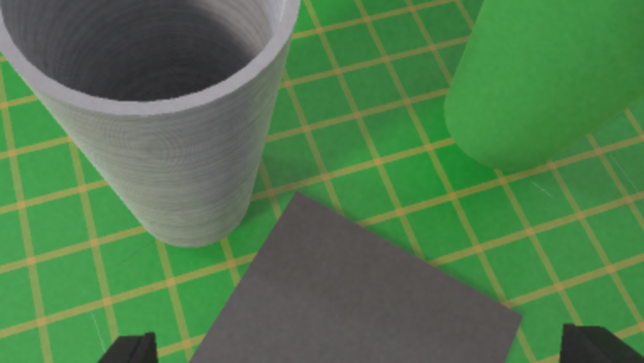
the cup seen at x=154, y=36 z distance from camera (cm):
17.2
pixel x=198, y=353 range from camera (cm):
19.3
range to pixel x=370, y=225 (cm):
22.5
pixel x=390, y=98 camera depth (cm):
25.1
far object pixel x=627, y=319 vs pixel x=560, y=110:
pixel x=627, y=319
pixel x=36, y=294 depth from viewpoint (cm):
19.7
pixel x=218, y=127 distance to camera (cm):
12.1
